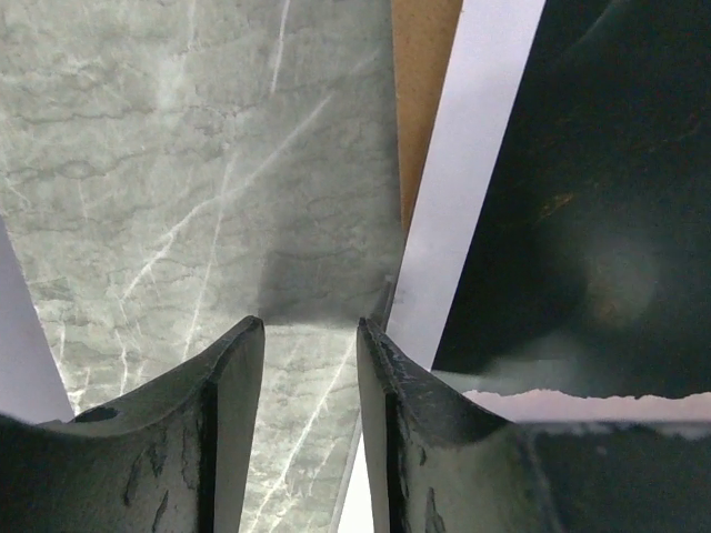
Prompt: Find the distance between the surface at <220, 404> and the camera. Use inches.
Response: Approximately 3.6 in

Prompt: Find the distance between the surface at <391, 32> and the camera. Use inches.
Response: Approximately 4.4 in

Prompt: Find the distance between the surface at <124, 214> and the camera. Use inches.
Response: Approximately 5.6 in

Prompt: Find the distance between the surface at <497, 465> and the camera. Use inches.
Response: Approximately 1.5 in

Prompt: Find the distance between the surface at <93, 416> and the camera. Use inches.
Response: Approximately 2.8 in

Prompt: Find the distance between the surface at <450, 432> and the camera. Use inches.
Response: Approximately 2.6 in

